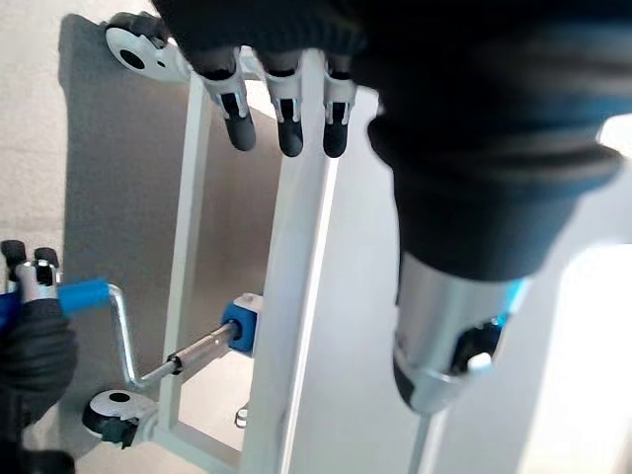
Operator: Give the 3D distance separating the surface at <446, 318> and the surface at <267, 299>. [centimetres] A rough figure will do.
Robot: Straight line: 26 centimetres.
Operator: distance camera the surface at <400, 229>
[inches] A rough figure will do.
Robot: That's 3 inches.
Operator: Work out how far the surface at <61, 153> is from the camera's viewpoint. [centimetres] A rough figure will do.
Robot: 45 centimetres, roughly.
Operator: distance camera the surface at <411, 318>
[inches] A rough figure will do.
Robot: That's 3 inches.
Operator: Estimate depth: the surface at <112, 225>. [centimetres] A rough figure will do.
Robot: The depth is 52 centimetres.
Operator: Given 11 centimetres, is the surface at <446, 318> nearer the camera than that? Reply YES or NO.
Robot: YES.
